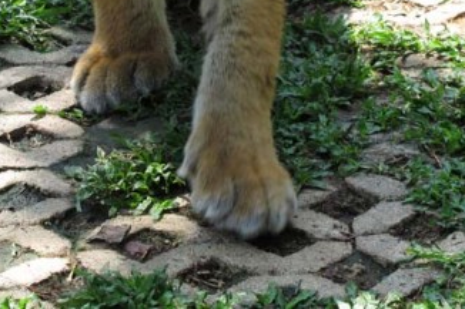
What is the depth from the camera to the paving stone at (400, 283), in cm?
352.5
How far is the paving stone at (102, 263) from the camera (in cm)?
364.2
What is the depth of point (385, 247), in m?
3.688
